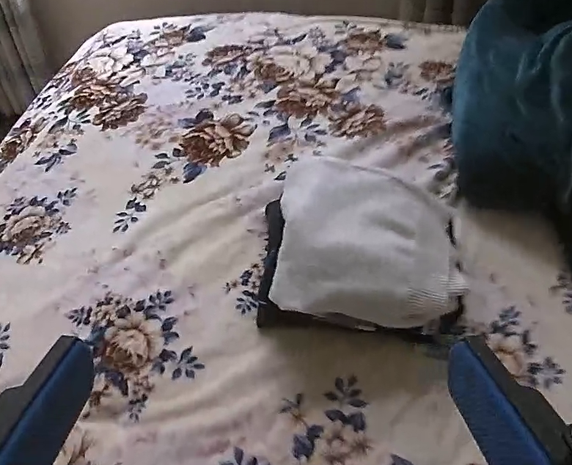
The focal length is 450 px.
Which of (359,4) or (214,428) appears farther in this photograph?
(359,4)

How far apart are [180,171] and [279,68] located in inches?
16.96

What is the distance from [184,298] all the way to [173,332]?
64 millimetres

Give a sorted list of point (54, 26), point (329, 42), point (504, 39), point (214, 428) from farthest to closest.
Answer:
point (54, 26) > point (329, 42) > point (504, 39) > point (214, 428)

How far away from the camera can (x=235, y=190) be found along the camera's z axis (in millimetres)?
855

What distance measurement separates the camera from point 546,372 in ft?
1.965

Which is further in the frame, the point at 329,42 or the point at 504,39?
the point at 329,42

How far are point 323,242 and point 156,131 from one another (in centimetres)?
56.1

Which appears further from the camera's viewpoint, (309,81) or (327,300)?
(309,81)

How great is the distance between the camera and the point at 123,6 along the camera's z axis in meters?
1.693

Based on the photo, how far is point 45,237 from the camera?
0.788m

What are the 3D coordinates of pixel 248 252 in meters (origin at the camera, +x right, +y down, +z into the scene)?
(-0.063, 0.034, 0.759)

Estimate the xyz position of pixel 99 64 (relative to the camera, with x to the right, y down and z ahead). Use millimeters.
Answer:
(-563, -505, 1217)

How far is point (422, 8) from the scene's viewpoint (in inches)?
53.64

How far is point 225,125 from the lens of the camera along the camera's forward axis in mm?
983

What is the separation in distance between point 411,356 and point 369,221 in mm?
212

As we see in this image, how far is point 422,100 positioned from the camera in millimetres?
1021

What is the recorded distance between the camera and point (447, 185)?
33.42 inches

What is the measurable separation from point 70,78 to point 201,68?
419mm

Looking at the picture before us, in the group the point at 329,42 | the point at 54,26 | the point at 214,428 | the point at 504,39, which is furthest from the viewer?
the point at 54,26

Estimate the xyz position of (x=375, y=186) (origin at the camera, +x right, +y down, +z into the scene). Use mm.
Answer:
(137, -69, 679)

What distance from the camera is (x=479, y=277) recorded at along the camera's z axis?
0.719m

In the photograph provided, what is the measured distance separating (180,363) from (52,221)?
1.367 ft
